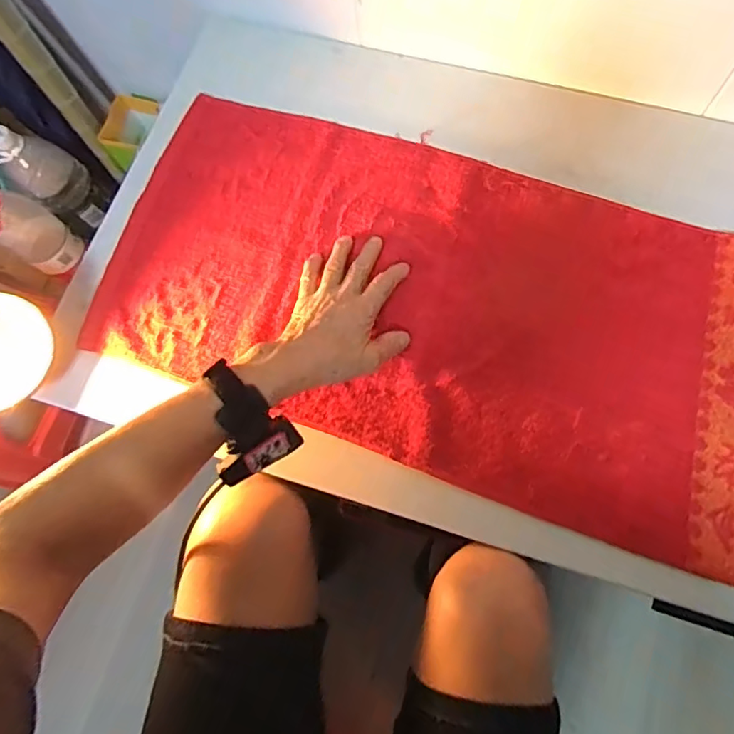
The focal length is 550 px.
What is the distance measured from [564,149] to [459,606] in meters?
0.454

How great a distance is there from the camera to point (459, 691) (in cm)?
43.8

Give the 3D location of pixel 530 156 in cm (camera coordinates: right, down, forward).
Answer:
(17.7, -22.9, 56.6)

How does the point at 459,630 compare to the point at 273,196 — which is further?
the point at 273,196

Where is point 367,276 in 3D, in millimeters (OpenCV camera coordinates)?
(1, -88, 520)

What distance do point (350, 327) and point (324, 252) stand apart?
10.8 cm

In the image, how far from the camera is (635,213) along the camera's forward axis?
1.748ft

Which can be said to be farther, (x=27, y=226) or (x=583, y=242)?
(x=27, y=226)

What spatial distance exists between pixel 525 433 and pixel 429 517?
0.119m

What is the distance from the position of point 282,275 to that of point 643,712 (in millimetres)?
816

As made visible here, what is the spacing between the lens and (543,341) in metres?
0.517

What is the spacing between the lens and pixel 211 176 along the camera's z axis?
0.581 meters

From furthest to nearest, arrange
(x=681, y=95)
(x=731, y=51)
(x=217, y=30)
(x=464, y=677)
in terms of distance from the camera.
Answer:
1. (x=217, y=30)
2. (x=681, y=95)
3. (x=731, y=51)
4. (x=464, y=677)

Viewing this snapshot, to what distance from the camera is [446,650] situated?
1.475ft

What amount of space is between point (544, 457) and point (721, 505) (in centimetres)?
15.6

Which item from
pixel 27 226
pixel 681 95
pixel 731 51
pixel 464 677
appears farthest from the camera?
pixel 27 226

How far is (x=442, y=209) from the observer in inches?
21.71

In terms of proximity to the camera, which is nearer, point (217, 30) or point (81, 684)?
point (217, 30)

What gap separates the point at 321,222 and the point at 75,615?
693 millimetres

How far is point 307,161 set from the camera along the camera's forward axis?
577 mm

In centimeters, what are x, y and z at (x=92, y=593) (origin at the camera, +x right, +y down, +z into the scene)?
(-40.0, 32.6, 87.9)

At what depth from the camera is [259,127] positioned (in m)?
0.592

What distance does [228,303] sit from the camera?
553 millimetres
